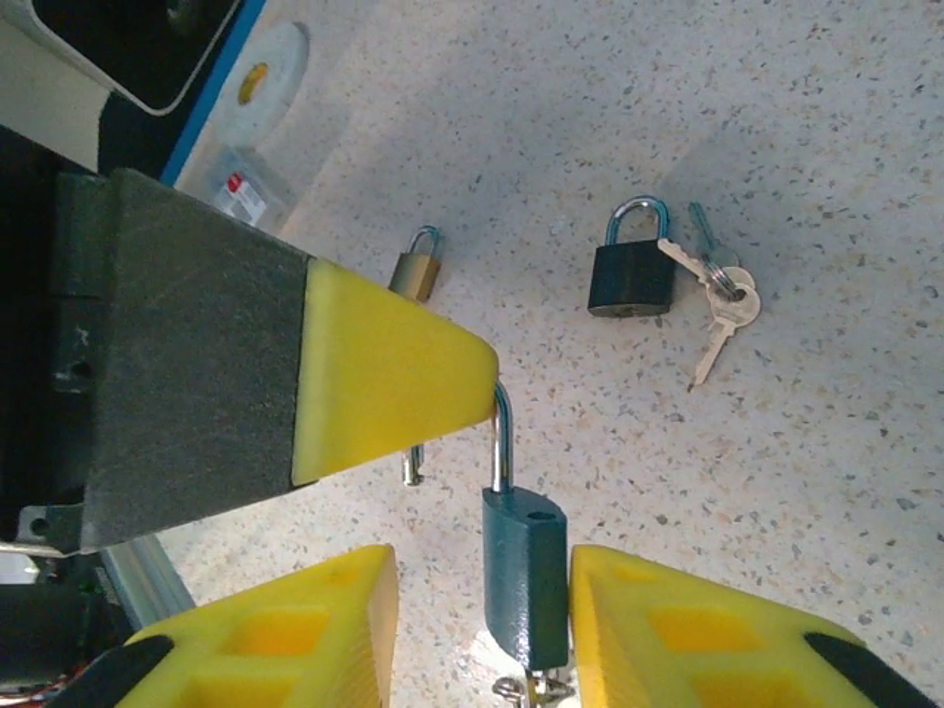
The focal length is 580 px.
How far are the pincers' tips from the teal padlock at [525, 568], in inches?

0.4 in

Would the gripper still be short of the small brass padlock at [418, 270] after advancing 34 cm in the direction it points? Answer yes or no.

no

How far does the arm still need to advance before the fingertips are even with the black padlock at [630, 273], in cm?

14.8 cm

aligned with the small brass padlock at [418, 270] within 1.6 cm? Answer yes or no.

no

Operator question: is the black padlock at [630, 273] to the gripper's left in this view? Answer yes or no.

no

